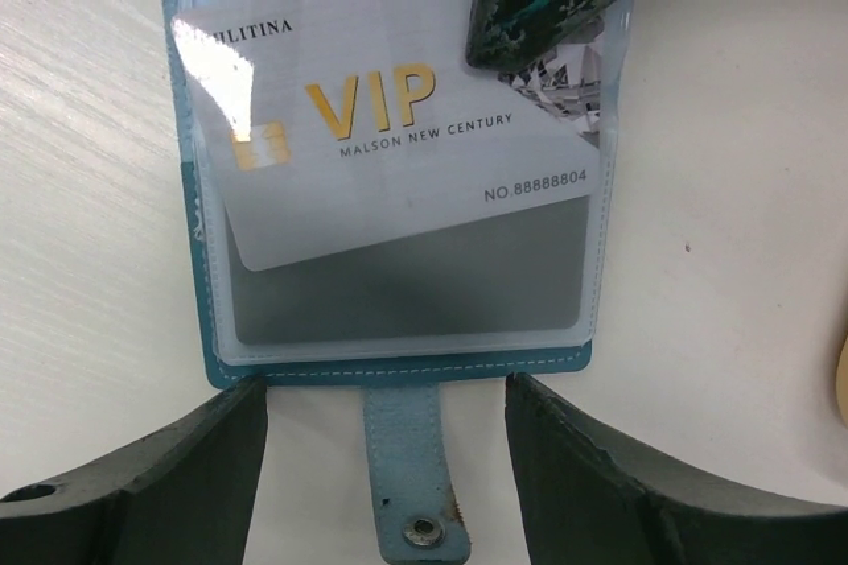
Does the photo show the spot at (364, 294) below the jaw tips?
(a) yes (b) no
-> (b)
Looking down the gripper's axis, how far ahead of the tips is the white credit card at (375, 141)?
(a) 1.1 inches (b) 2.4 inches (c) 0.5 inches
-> (a)
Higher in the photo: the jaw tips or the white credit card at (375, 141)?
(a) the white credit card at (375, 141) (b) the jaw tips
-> (a)
